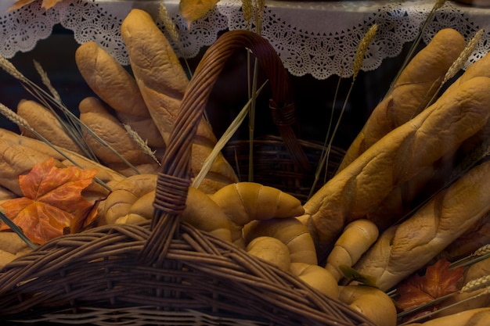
what depth is the dried autumn leaf at <429, 284> at
Report lengths in feet. Just the number.
Answer:
4
what depth is the woven wicker handle at
Report lengths in feet. Just the number.
Answer:
3
what depth is the wicker basket at <283, 164> at
Report lengths in feet. Just the number.
Answer:
4
what depth is the crusty bread loaf at <168, 92> at
Report lengths in feet. Just the number.
Answer:
4
